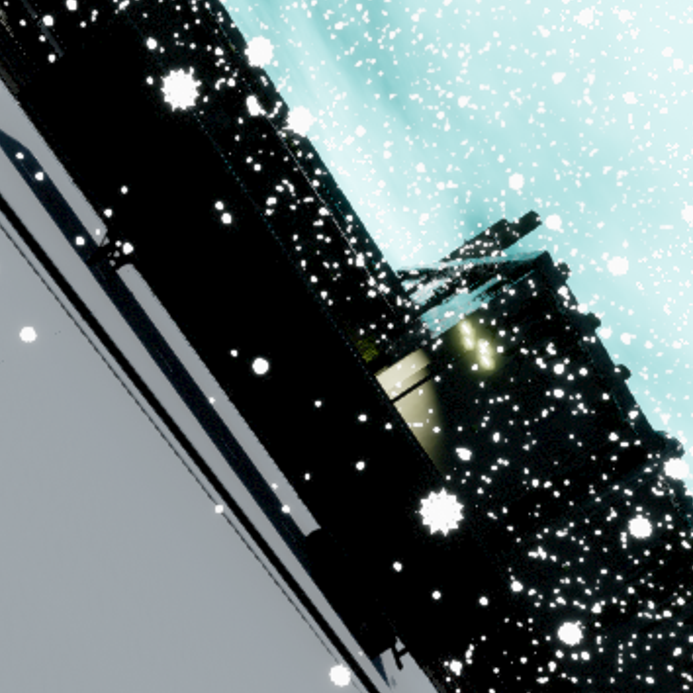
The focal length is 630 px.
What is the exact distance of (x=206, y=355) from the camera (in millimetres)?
13243

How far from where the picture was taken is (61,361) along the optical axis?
873 centimetres

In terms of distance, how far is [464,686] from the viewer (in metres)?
30.3

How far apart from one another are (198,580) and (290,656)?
272cm

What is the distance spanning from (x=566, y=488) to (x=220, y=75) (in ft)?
107

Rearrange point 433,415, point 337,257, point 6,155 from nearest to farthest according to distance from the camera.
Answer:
point 6,155, point 433,415, point 337,257

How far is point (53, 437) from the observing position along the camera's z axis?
6.89 m

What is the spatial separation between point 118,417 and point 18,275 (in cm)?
275

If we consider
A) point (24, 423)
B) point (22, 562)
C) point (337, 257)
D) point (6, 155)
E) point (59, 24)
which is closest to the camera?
point (22, 562)

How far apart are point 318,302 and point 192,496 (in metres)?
5.04

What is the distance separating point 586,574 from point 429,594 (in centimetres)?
2690

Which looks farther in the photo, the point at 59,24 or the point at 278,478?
the point at 59,24

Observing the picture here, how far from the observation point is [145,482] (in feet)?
28.8

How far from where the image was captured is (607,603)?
3766 centimetres

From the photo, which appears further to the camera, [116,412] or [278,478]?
[278,478]

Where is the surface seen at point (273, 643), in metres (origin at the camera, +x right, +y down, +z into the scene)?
(-1.18, 4.75, 9.52)

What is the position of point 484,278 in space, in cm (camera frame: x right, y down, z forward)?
(838, -403, 4228)

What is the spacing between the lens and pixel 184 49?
1606 inches

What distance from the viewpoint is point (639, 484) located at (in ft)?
115

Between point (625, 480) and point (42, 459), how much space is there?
112ft

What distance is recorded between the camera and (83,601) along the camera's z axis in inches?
209

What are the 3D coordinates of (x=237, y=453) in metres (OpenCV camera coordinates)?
(-2.75, 2.69, 15.18)

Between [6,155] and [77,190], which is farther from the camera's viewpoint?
[77,190]
